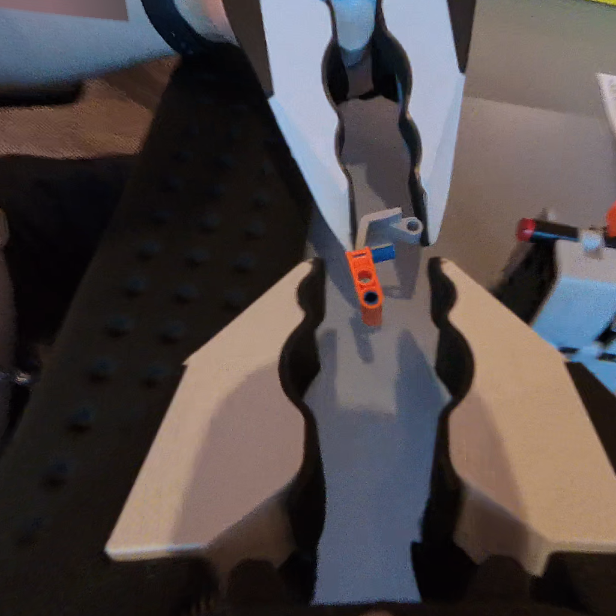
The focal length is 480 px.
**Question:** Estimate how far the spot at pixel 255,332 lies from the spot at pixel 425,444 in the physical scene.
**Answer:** 6.0 in.

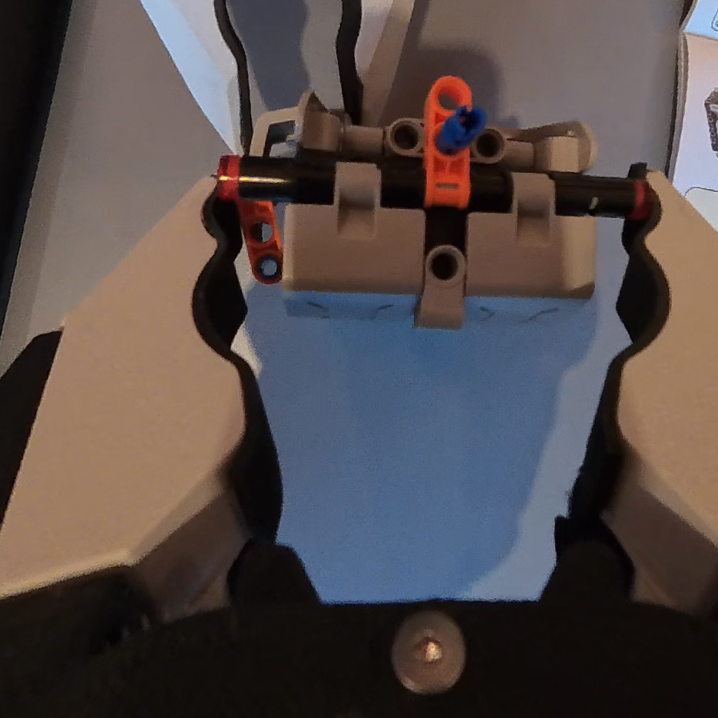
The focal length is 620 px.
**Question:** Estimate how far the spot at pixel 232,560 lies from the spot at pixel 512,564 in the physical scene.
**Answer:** 6.9 in.

